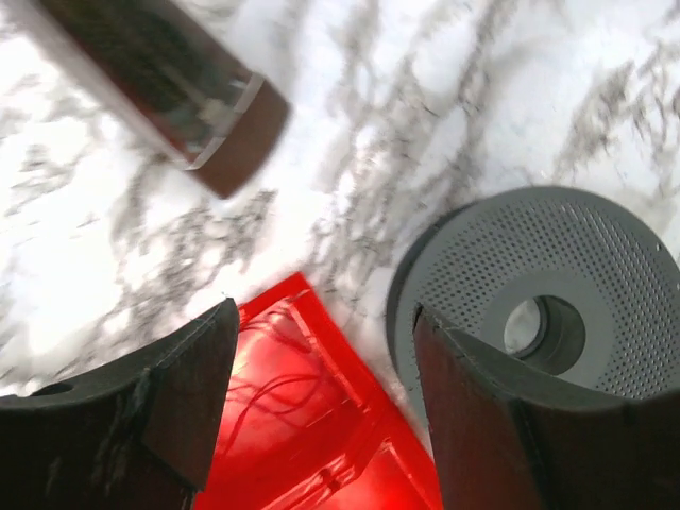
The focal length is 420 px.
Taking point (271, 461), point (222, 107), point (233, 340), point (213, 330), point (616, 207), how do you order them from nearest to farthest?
point (213, 330)
point (233, 340)
point (222, 107)
point (616, 207)
point (271, 461)

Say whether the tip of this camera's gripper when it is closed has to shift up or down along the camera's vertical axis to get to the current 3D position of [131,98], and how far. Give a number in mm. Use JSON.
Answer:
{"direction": "up", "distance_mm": 95}

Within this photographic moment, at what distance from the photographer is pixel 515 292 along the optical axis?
27.3 centimetres

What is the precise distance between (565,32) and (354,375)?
321 millimetres

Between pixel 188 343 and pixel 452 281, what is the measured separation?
0.202 m

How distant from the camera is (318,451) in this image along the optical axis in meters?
0.285

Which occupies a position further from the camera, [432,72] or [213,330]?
[432,72]

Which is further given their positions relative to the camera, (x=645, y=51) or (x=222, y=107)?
(x=645, y=51)

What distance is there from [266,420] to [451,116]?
0.288 m

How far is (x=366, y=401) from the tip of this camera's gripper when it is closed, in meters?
0.168

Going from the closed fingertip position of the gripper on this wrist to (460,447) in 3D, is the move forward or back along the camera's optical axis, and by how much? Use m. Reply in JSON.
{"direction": "back", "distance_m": 0.057}

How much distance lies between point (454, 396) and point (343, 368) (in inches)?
8.13

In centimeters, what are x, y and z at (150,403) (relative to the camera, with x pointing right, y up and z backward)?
(-3.8, -2.9, -8.2)

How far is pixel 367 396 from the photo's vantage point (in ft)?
0.975

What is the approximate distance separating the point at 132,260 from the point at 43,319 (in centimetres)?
8.8

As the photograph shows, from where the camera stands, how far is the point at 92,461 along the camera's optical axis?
6.4 cm

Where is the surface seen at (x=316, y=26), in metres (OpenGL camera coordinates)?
(-0.022, 0.188, -0.332)

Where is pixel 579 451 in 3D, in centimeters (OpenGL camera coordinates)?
(2.9, -2.3, -5.1)

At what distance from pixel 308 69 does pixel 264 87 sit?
73 millimetres

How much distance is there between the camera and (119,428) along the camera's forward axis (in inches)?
2.80

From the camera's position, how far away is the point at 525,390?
0.073 meters

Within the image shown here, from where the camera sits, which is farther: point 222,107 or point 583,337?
point 583,337

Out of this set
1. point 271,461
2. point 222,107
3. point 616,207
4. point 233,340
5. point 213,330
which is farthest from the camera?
point 271,461

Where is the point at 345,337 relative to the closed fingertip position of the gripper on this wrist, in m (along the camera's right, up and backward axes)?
(0.009, -0.044, -0.189)

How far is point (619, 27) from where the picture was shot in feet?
1.100

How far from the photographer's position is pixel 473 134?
0.336 m

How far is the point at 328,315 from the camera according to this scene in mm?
308
